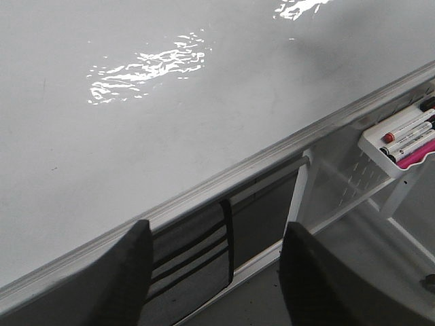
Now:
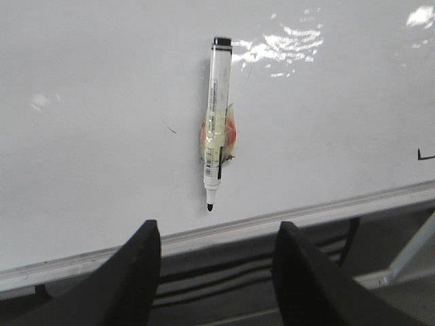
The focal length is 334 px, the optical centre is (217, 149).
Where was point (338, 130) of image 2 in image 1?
[161, 123]
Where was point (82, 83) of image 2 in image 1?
out of view
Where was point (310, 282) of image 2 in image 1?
on the gripper
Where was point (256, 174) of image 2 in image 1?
[86, 191]
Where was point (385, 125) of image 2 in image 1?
[205, 108]
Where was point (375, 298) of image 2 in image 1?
on the gripper
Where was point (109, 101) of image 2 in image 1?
out of view
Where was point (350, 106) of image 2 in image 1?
[164, 98]
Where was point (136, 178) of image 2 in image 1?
out of view
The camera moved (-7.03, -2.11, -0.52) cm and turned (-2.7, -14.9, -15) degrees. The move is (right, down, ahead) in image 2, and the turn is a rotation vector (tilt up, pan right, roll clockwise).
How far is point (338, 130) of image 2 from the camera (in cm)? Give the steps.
In image 1: (161, 123)
Lens distortion: small
With the camera's turn undone = (161, 123) rotated by (2.7, 14.9, 15) degrees = (258, 105)
Disparity in x = 258 - 338 = -80 px
Pixels from centre = 258 - 217 = 41 px
Depth = (focal length * move right - pixels from centre * move ahead) / disparity = (334 * (-7.03) - 41 * (-0.52)) / (-80) = (-2348.02 - (-21.32)) / (-80) = -2326.7 / (-80) = 29.1 cm
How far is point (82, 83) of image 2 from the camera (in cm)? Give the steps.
In image 1: out of view, so can't triangulate
Depth by eye ≈ 26.2 cm
